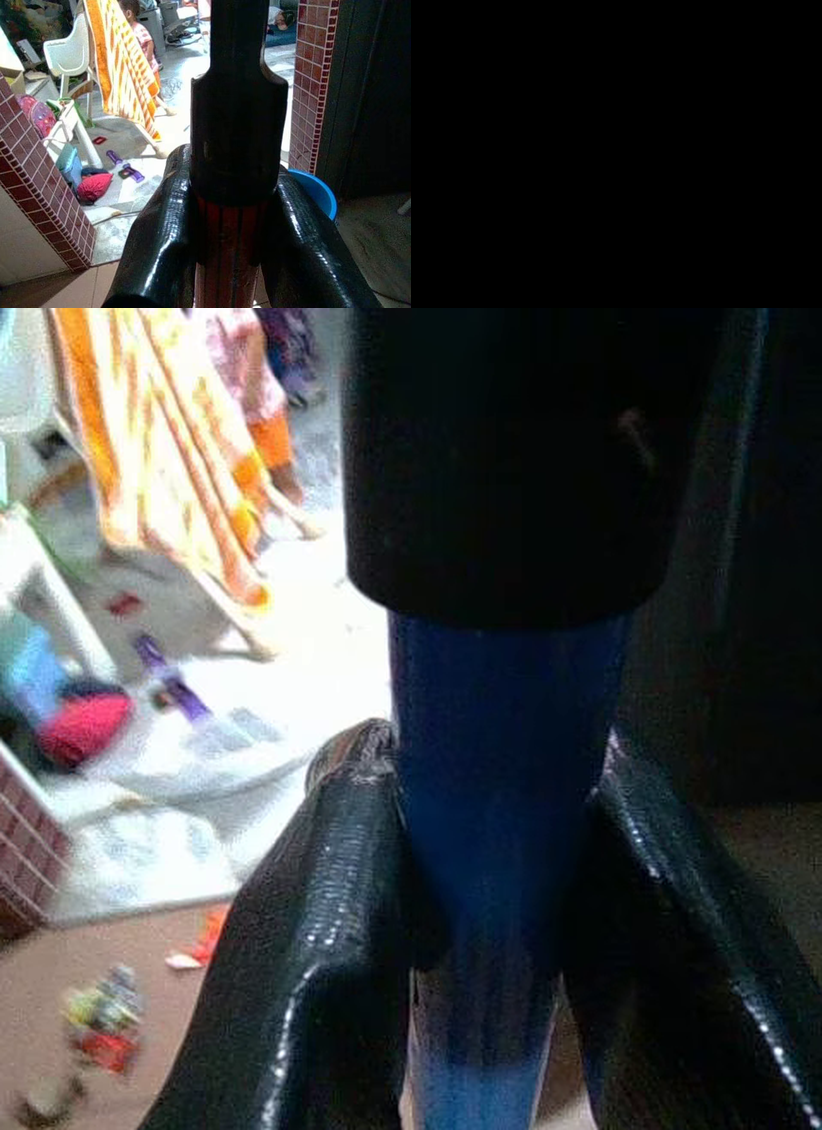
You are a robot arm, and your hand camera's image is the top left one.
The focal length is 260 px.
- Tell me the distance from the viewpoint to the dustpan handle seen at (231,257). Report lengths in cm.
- around 7cm
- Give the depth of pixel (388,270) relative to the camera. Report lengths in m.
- around 0.81m
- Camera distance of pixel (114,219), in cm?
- around 112cm
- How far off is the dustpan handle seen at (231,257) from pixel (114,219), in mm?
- around 1152mm
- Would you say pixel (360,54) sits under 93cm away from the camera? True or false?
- true
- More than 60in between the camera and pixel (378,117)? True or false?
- false
